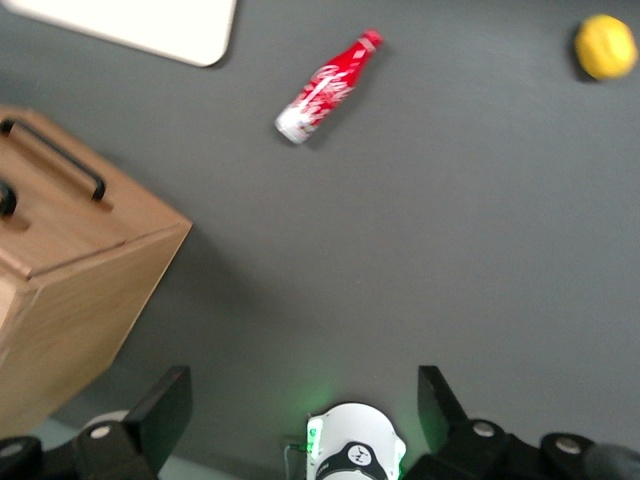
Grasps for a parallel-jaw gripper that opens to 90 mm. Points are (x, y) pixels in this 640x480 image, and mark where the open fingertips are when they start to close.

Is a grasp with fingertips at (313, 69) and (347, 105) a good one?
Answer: Yes

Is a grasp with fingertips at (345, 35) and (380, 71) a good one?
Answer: No

